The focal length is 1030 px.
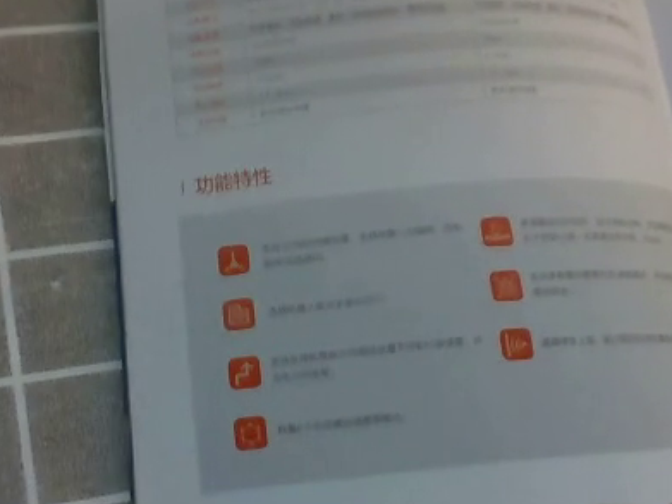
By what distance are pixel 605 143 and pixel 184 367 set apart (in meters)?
0.170

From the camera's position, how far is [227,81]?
1.198ft

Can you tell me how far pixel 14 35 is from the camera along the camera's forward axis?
1.225ft

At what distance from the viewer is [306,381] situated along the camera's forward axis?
1.063 feet

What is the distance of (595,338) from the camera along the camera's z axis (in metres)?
0.347

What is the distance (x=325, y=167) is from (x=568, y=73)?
0.097 meters

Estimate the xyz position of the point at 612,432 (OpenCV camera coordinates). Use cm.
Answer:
(8.7, 5.7, 33.5)

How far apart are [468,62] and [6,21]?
6.51 inches

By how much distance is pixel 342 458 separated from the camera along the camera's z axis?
0.317m

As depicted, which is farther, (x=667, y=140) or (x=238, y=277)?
(x=667, y=140)

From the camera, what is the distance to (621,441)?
0.335m

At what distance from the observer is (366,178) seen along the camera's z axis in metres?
0.350

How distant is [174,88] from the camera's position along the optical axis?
0.366 meters

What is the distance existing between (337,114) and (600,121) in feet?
0.317

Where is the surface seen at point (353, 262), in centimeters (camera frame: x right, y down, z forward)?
(0.6, 0.3, 33.8)

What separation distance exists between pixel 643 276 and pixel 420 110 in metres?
0.095

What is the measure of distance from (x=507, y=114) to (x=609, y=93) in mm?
49

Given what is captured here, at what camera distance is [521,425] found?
328 mm

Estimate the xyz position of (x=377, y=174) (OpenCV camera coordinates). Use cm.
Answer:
(1.4, -2.6, 35.0)

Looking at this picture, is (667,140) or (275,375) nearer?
(275,375)
